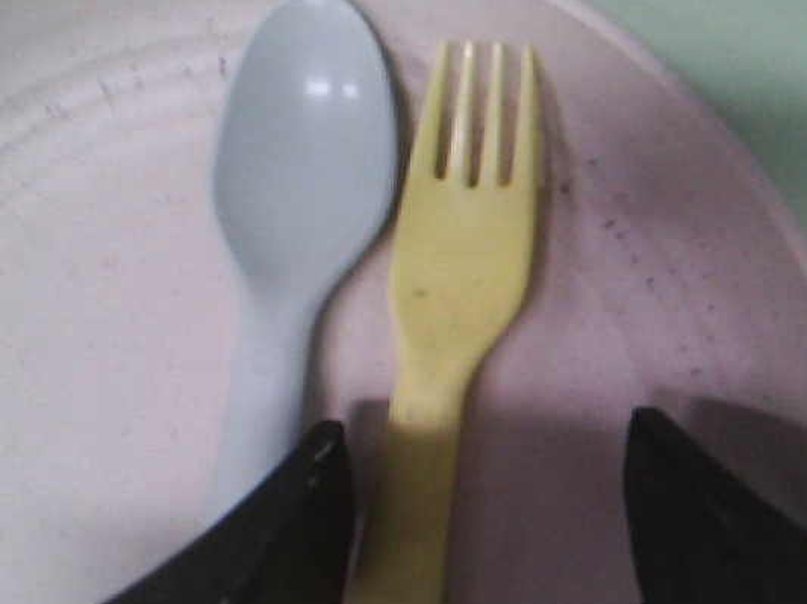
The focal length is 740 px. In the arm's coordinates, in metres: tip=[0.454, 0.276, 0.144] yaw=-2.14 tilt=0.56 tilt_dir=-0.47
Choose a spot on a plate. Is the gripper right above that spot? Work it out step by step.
Plate: at (685, 298)
Spot straight below the gripper: (504, 468)
Gap right in the picture ≈ 0.033 m
Gap up in the picture ≈ 0.030 m
Picture right, in the arm's axes = (cos(yaw), sin(yaw)) = (cos(-2.14), sin(-2.14)) = (-0.539, -0.842)
Picture up, in the arm's axes = (-sin(yaw), cos(yaw)) = (0.842, -0.539)
Move = gap right × picture right + gap up × picture up = 0.033 × (-0.539, -0.842) + 0.030 × (0.842, -0.539) = (0.007, -0.044) m
Target = tip + move = (0.454, 0.276) + (0.007, -0.044) = (0.461, 0.232) m
Length of the move = √(0.007² + (-0.044)²) = 0.045 m
Lined up (within 0.02 m)? 0.045 ≥ 0.02, so no
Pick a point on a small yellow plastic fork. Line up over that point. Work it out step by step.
Small yellow plastic fork: at (465, 223)
Spot straight below the gripper: (504, 468)
Gap right in the picture ≈ -0.005 m
Gap up in the picture ≈ 0.043 m
Picture right, in the arm's axes = (cos(yaw), sin(yaw)) = (cos(-2.14), sin(-2.14)) = (-0.539, -0.842)
Picture up, in the arm's axes = (-sin(yaw), cos(yaw)) = (0.842, -0.539)
Move = gap right × picture right + gap up × picture up = -0.005 × (-0.539, -0.842) + 0.043 × (0.842, -0.539) = (0.039, -0.019) m
Target = tip + move = (0.454, 0.276) + (0.039, -0.019) = (0.493, 0.257) m
Length of the move = √(0.039² + (-0.019)²) = 0.043 m
Lined up to begin with (within 0.02 m)? 0.043 ≥ 0.02, so no
